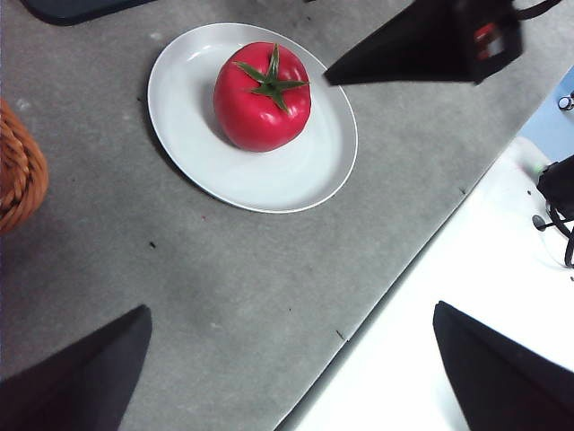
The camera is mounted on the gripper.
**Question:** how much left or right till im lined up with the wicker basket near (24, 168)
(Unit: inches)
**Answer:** left by 5.7 inches

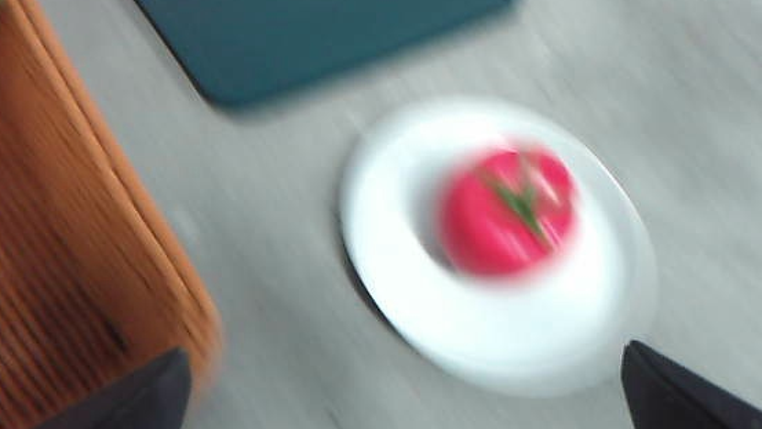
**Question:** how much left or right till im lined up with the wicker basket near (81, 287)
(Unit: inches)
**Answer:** left by 6.1 inches

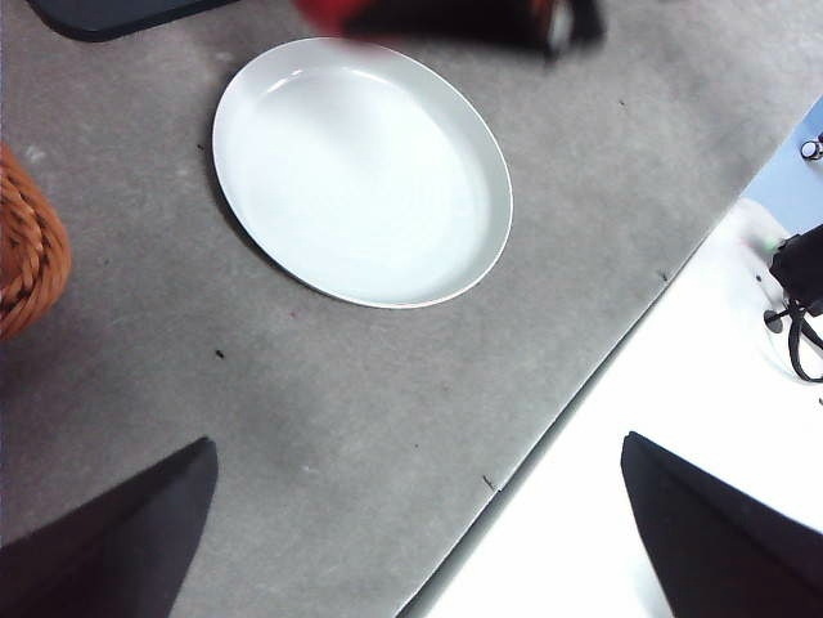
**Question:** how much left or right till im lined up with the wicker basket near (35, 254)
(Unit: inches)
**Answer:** left by 5.7 inches

